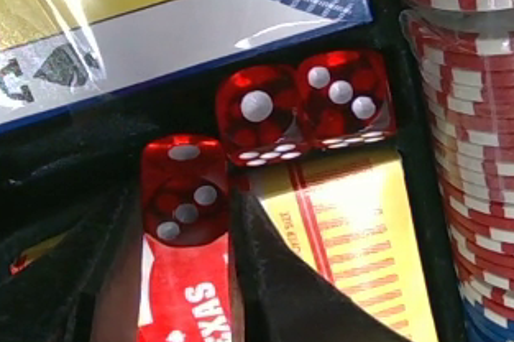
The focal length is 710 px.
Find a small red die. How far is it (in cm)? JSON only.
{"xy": [184, 184], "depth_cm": 14.3}
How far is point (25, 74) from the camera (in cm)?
13.8
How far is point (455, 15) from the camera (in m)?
0.13
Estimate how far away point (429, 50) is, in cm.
13.3
